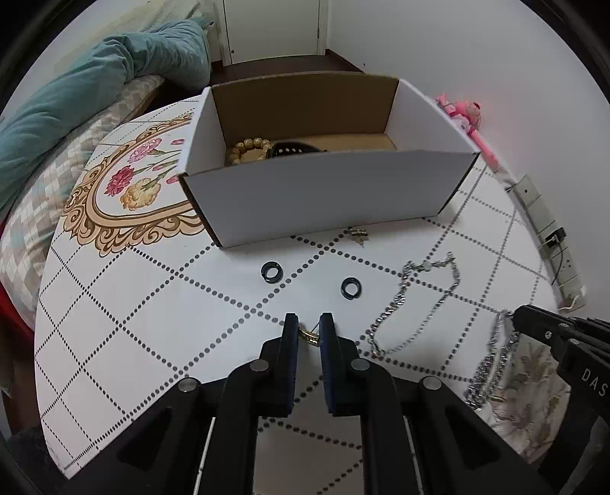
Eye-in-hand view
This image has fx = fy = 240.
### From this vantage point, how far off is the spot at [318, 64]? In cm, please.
about 140.1 cm

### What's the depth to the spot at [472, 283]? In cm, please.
about 14.7 cm

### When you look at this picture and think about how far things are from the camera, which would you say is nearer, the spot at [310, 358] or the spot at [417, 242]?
the spot at [310, 358]

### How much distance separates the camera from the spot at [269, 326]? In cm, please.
about 13.4 cm

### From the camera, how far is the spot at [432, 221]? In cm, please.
about 17.2 cm

